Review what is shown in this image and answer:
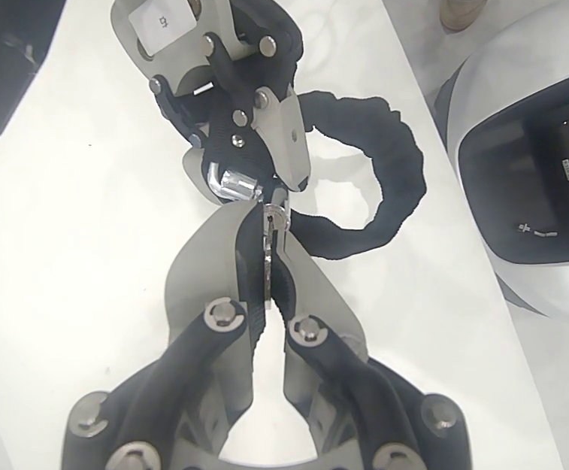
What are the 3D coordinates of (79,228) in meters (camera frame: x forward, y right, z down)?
(0.396, -0.233, -0.007)

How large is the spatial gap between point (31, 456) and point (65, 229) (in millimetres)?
287

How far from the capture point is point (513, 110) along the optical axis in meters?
0.65

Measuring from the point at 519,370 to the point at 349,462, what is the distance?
1.158 feet

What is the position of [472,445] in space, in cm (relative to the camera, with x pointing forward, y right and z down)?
(34.3, 18.1, 20.3)

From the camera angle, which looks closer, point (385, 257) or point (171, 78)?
point (171, 78)

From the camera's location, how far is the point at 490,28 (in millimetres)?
937

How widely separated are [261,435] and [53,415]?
0.844 feet

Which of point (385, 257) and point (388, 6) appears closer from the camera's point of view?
point (385, 257)

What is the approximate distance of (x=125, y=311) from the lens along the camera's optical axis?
1.284 ft

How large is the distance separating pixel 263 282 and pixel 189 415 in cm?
5.6

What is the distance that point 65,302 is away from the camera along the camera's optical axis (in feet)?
1.32

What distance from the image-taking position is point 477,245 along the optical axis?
0.34 metres

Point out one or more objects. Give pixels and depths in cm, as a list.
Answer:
- flat metal key (270, 249): 12.4 cm

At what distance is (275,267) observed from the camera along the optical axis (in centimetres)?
11.7

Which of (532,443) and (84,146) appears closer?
(532,443)

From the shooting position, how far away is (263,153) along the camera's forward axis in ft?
0.57

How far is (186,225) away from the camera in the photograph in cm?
37.7
